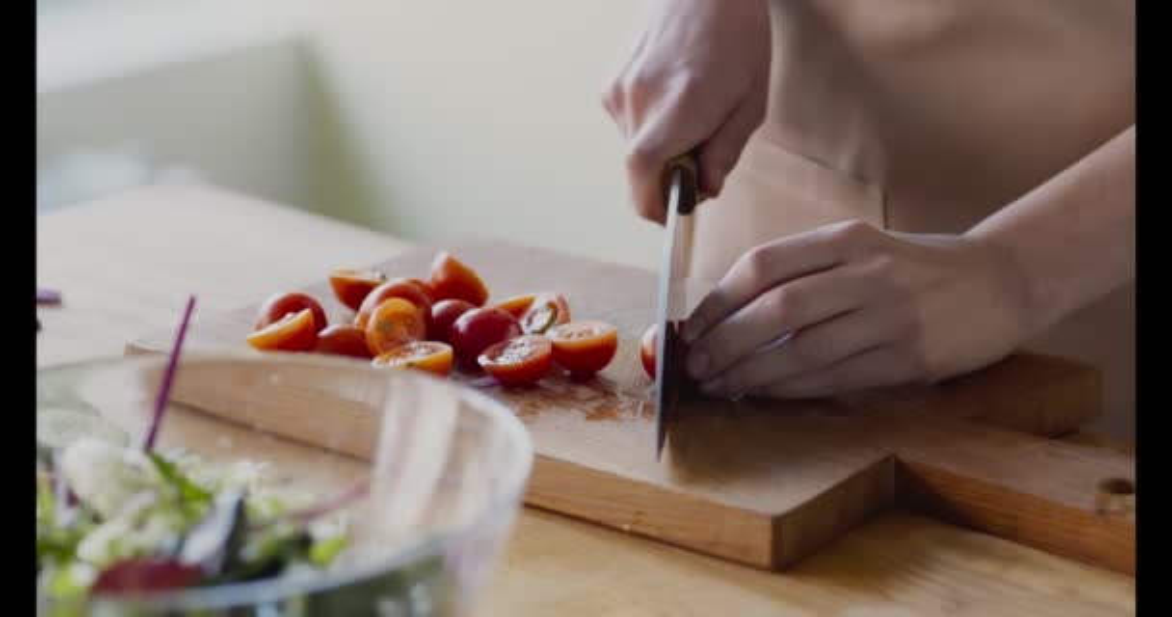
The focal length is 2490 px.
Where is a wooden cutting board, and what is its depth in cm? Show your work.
Pixel: (775, 442)
Opposite edges: (135, 342), (1130, 504)
Apparent size = sqrt((1130 - 135)^2 + (504 - 342)^2) = 1008 px
True size ≈ 43.6 cm
Depth = focal length * true size / apparent size = 2490 * 43.6 / 1008 = 107.7 cm
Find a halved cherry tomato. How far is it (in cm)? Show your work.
Pixel: (517, 359)
Opposite edges: (480, 367), (552, 353)
Apparent size = sqrt((552 - 480)^2 + (367 - 353)^2) = 73 px
True size ≈ 3.4 cm
Depth = focal length * true size / apparent size = 2490 * 3.4 / 73 = 116.0 cm
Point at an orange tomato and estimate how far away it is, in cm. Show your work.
Pixel: (419, 357)
Opposite edges: (376, 357), (452, 357)
Apparent size = 452 - 376 = 76 px
True size ≈ 3.5 cm
Depth = focal length * true size / apparent size = 2490 * 3.5 / 76 = 114.7 cm
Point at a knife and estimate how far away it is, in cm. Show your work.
Pixel: (671, 288)
Opposite edges: (656, 457), (683, 157)
Apparent size = sqrt((683 - 656)^2 + (457 - 157)^2) = 301 px
True size ≈ 13.3 cm
Depth = focal length * true size / apparent size = 2490 * 13.3 / 301 = 110.0 cm
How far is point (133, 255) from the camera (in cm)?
138.2
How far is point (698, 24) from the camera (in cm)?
129.1
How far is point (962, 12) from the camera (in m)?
1.26
